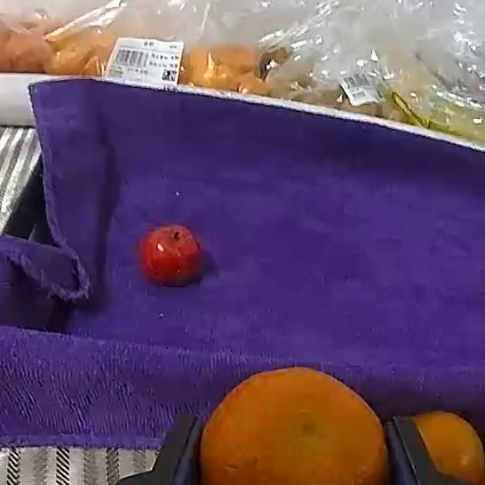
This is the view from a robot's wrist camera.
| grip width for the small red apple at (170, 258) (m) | 0.026 |
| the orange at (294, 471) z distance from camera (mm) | 97 |
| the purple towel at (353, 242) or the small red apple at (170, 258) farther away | purple towel |
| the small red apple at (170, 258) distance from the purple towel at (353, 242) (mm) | 105 |
